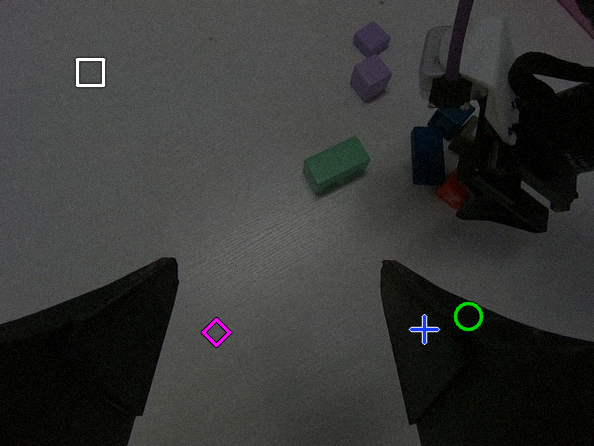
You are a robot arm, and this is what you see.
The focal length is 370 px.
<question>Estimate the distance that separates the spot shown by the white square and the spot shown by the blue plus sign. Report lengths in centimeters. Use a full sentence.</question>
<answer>The segment joining the spot shown by the white square and the spot shown by the blue plus sign has a length of 45.2 centimetres.</answer>
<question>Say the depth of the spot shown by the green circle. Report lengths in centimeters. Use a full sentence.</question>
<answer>Judging by eye, the spot shown by the green circle is 8.7 centimetres from the camera.</answer>
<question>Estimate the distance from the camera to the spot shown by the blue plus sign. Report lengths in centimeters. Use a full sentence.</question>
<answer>Along the camera's viewing axis, the spot shown by the blue plus sign is 10.1 centimetres out.</answer>
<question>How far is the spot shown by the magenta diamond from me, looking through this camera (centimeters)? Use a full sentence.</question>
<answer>Judging by eye, the spot shown by the magenta diamond is 34.4 centimetres from the camera.</answer>
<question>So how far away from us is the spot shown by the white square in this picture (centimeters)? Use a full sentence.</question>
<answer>The distance from the camera to the spot shown by the white square is 40.8 centimetres.</answer>
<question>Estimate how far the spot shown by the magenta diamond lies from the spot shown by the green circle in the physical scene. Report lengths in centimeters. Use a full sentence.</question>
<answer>Measured in 3D, the distance from the spot shown by the green circle to the spot shown by the magenta diamond is 29.1 centimetres.</answer>
